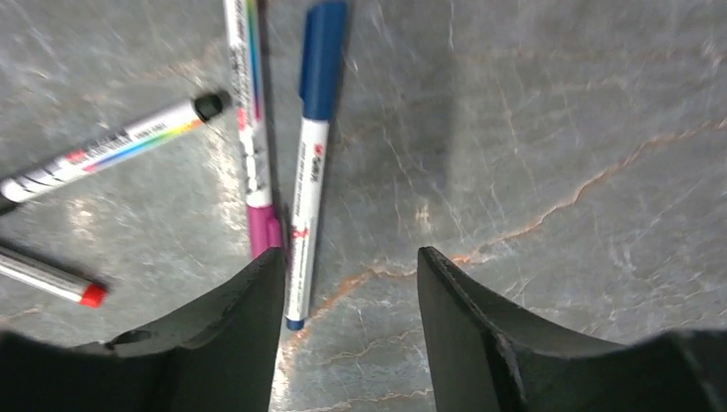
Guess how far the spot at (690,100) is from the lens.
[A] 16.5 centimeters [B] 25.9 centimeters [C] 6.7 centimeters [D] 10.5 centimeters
[A]
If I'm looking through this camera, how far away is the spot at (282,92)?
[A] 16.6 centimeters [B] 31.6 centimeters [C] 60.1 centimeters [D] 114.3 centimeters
[A]
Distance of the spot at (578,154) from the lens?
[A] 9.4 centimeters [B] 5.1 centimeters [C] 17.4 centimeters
[C]
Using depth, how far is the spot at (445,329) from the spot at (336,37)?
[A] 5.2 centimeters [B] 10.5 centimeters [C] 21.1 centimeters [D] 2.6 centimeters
[B]
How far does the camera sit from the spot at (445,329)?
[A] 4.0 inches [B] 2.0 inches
[A]
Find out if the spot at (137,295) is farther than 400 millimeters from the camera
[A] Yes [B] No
[B]
